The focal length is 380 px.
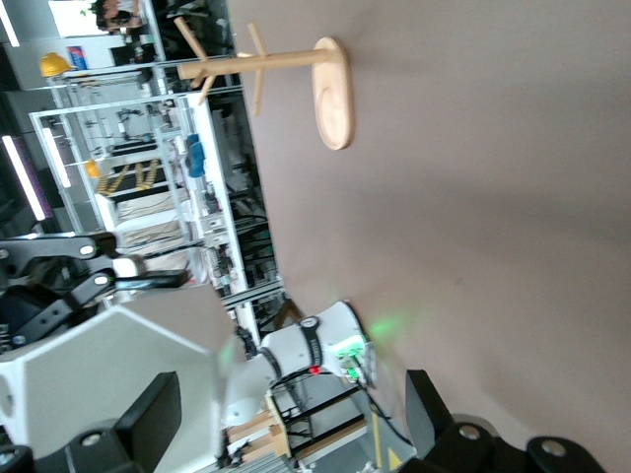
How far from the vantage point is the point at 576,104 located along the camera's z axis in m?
0.36

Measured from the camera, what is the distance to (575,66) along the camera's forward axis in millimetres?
356

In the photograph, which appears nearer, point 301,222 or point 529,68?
point 529,68

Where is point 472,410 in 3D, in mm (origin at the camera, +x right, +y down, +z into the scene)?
(266, 296, 650)

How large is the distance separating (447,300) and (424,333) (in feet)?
0.40

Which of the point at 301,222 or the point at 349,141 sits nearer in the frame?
the point at 349,141

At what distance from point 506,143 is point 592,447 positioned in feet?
1.23

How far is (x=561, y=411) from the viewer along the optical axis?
18.78 inches

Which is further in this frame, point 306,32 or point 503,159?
point 306,32

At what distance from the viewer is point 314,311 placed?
138.5 cm

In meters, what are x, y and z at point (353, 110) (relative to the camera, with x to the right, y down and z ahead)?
(0.070, -0.251, 0.751)

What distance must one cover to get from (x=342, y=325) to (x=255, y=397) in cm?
27.8

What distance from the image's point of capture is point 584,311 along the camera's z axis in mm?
413

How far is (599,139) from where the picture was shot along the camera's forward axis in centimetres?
35.3

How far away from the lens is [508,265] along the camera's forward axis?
0.50m

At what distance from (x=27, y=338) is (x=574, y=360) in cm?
52.8

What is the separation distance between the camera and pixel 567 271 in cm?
41.9

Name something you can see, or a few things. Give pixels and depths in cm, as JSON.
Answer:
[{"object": "rack", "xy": [329, 94], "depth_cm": 79.6}]
